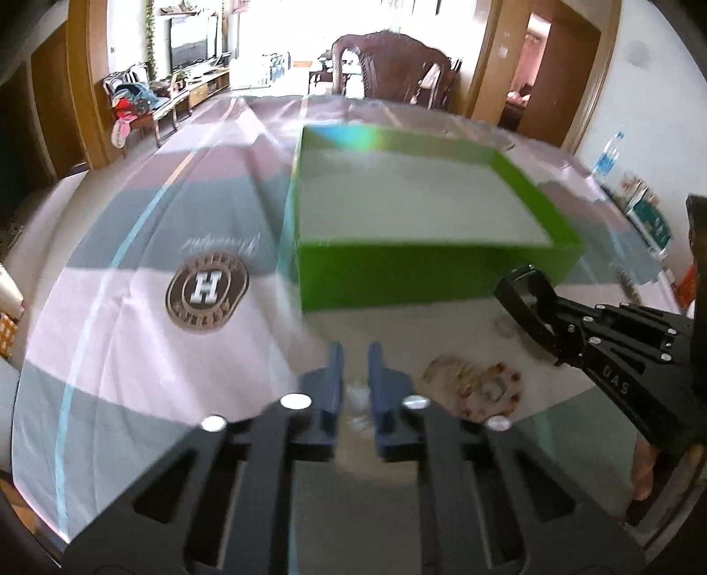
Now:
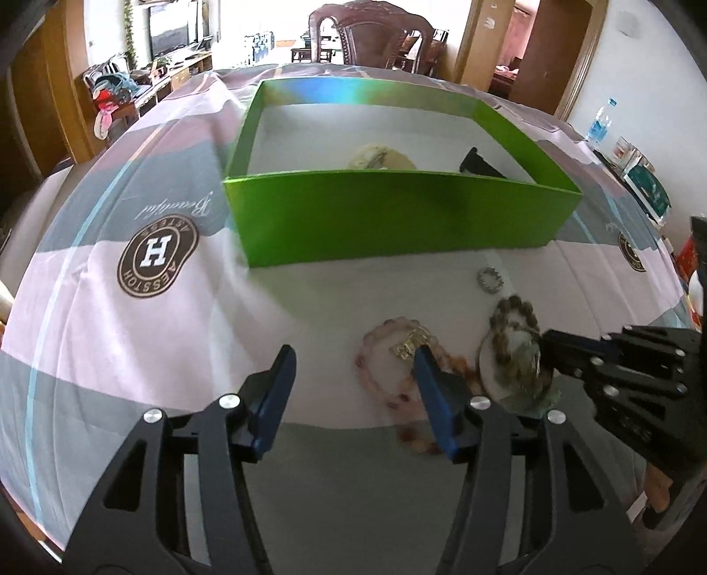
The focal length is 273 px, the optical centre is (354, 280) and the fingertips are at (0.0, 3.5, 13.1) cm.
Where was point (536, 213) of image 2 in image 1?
[547, 264]
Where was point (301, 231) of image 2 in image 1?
[352, 286]
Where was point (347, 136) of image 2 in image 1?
[379, 183]
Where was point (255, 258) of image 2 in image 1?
[308, 302]
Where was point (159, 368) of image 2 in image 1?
[219, 398]
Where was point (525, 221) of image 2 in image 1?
[538, 270]
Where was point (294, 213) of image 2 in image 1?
[349, 273]
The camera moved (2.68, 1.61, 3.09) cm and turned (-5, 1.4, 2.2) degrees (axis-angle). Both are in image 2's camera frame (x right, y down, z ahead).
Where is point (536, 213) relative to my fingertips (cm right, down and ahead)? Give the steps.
In image 1: (547, 264)
Lens distortion: too large to triangulate
Depth by eye: about 17.9 cm
Right of the camera: about 14.6 cm
Down from the camera: about -5.4 cm
Offset = (right, down, depth) - fingertips = (14.6, -5.4, 17.9) - (0.0, 3.5, 13.1) = (14.6, -8.9, 4.8) cm
Would closing now pinch that exact spot? no
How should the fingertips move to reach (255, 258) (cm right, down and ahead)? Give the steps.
In image 1: (308, 302)
Lens distortion: too large to triangulate
Depth by eye: about 16.7 cm
Right of the camera: about -6.4 cm
Down from the camera: about -1.4 cm
Offset = (right, down, depth) - fingertips = (-6.4, -1.4, 16.7) - (0.0, 3.5, 13.1) = (-6.4, -4.9, 3.6) cm
Would closing now pinch that exact spot? no
